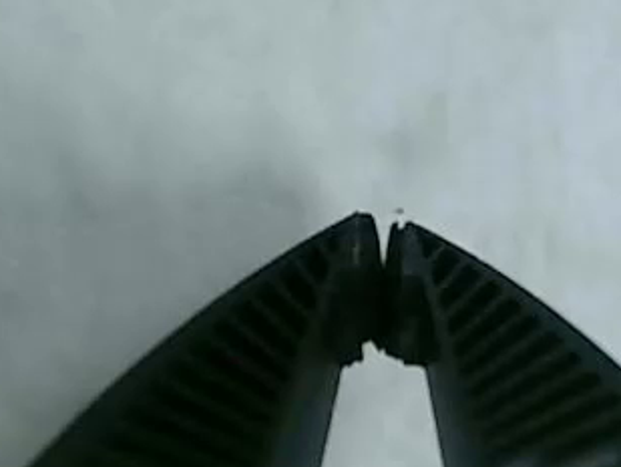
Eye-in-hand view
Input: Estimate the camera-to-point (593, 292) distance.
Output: 6.9 inches
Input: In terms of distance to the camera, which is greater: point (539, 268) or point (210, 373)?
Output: Point (539, 268)
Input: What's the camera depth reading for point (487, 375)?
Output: 3.9 inches
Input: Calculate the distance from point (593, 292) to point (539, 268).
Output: 0.5 inches
